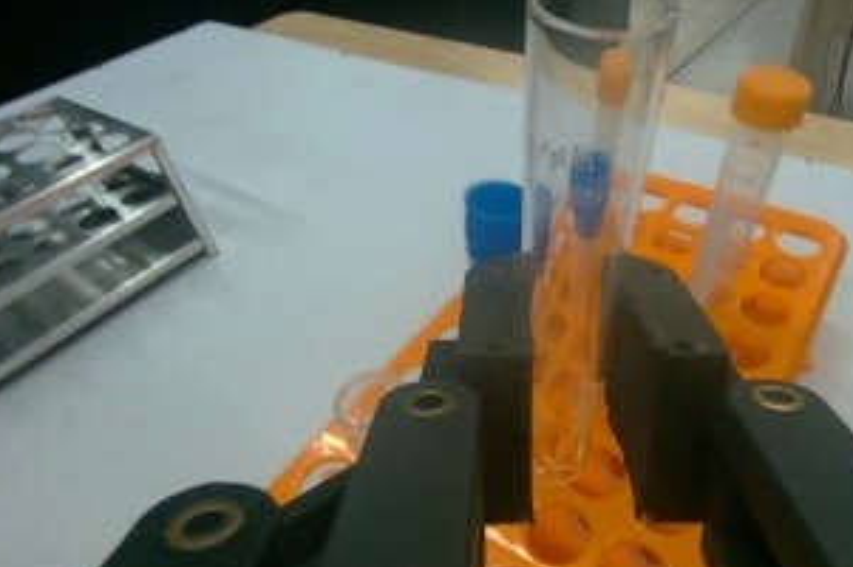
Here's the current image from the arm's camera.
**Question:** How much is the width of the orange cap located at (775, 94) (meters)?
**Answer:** Roughly 0.020 m.

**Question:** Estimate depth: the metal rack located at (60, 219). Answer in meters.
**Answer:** Roughly 0.300 m.

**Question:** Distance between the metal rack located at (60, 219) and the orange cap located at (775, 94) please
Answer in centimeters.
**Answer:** Roughly 32.3 cm.

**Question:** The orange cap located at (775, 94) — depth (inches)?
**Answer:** Roughly 6.8 in.

